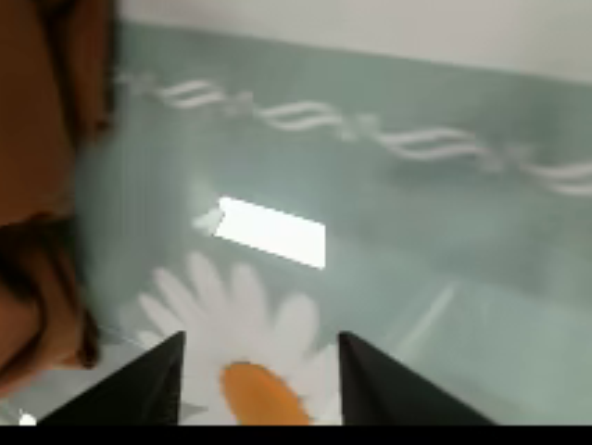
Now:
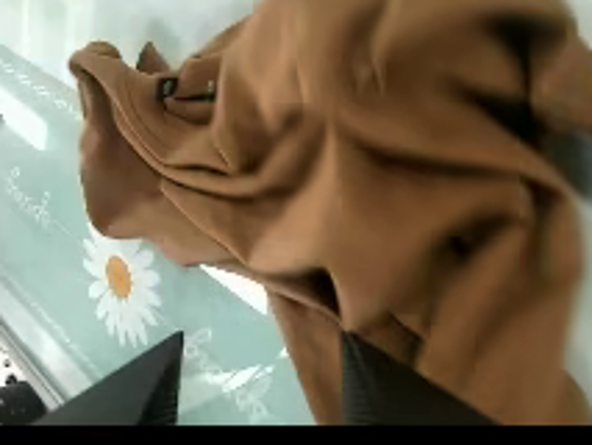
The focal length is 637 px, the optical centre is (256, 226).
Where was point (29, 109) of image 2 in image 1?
out of view
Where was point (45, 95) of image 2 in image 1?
out of view
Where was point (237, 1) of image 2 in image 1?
out of view
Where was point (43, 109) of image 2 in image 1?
out of view
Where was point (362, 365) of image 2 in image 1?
on the gripper
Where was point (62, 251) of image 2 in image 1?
out of view
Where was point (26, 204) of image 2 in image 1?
out of view
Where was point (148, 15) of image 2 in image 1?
out of view
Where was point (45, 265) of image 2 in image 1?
out of view
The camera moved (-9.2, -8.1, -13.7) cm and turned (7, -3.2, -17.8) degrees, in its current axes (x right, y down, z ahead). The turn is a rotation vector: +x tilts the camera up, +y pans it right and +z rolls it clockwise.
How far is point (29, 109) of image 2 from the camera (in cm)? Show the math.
Match in image 1: out of view, so can't triangulate
Depth ≈ 62.5 cm
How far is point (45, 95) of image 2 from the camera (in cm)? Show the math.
Match in image 1: out of view, so can't triangulate
Depth ≈ 59.6 cm
